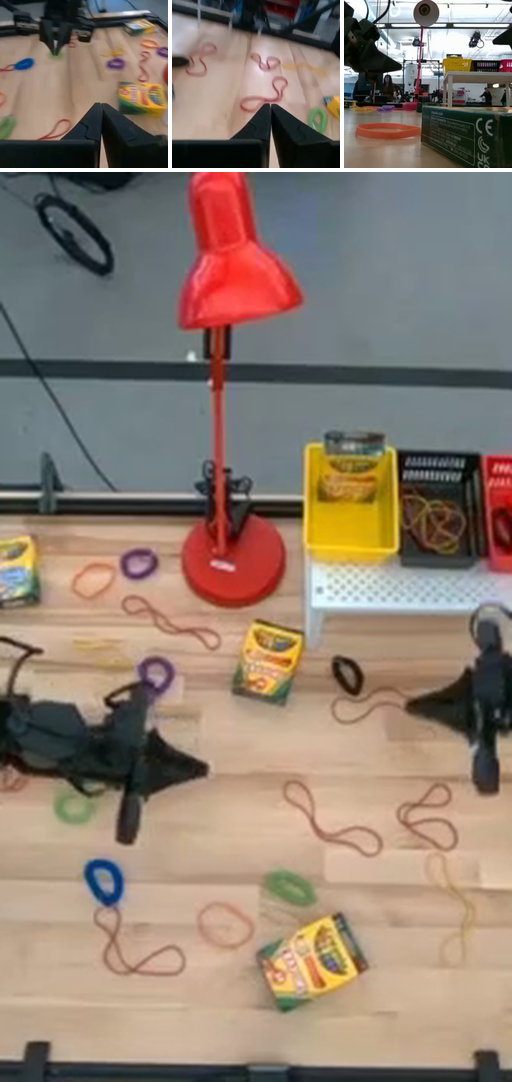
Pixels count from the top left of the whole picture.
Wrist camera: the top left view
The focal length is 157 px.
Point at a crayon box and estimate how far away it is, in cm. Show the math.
Location: (143, 98)
Opposite edges: (119, 97), (167, 100)
Span in the image = √((167 − 119)² + (100 − 97)²) = 48 px
Actual span ≈ 9.7 cm
Depth = focal length × actual span / span in the image = 157 × 9.7 / 48 = 31.7 cm
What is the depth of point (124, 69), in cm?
44.3
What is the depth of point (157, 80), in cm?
40.3
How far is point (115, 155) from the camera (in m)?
0.070
